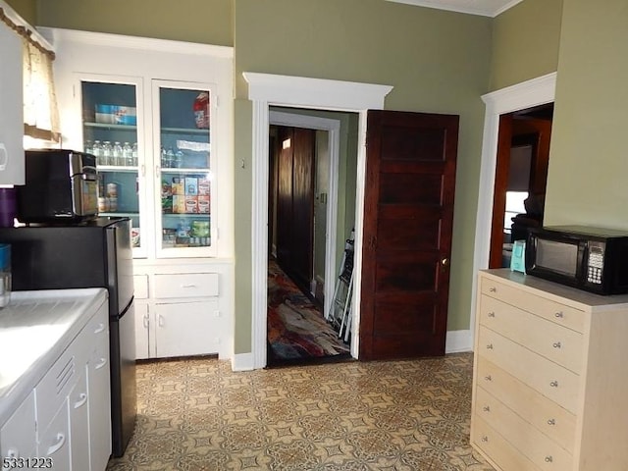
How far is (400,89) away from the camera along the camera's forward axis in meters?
3.43

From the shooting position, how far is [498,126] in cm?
357

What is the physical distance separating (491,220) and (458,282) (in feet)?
2.03

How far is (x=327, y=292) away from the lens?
4.74m

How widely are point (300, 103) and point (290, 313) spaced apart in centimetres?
257

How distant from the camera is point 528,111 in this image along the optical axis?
3365mm

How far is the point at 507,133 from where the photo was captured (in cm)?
358

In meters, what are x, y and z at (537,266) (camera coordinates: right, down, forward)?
(1.12, 0.16, 2.10)

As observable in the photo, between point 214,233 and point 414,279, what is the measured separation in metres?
1.72

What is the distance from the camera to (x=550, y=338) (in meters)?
1.84

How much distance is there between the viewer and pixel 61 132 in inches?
122

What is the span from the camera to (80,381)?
1.68 meters

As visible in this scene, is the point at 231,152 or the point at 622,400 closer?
the point at 622,400

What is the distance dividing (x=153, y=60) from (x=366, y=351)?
2.87m

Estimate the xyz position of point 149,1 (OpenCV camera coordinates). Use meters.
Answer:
(-1.26, -1.79, 3.20)

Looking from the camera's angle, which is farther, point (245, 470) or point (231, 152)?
point (231, 152)

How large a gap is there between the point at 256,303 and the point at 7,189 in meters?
1.82

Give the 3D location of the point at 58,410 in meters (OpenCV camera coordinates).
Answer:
(-0.88, 0.60, 1.44)

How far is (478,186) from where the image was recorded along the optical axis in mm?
3705

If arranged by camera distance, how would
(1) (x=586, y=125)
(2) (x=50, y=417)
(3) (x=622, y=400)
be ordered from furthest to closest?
(1) (x=586, y=125), (3) (x=622, y=400), (2) (x=50, y=417)

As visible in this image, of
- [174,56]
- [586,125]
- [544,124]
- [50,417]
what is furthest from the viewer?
[544,124]

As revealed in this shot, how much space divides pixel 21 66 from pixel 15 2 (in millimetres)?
1580
